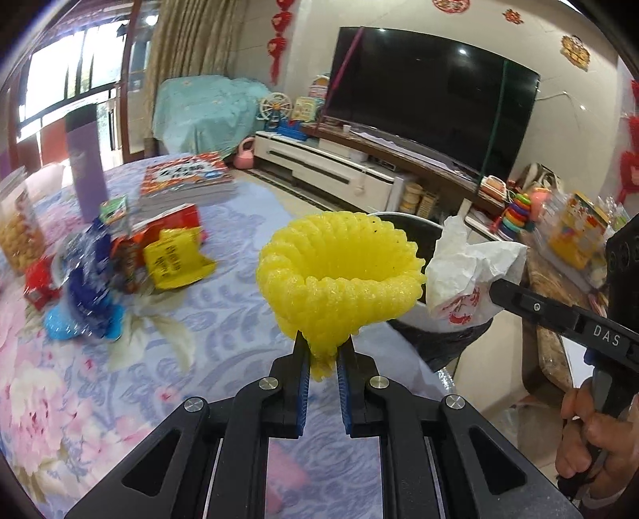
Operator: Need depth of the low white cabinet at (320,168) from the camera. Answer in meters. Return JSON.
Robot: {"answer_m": 1.331}
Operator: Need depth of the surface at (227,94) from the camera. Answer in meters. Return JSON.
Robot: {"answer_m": 1.397}
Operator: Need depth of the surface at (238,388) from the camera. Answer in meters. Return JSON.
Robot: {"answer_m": 0.148}
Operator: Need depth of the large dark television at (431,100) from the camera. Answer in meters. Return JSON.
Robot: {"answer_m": 0.921}
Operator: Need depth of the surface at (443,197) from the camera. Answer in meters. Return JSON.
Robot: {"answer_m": 1.117}
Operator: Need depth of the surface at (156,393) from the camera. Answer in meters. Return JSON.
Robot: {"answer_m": 0.127}
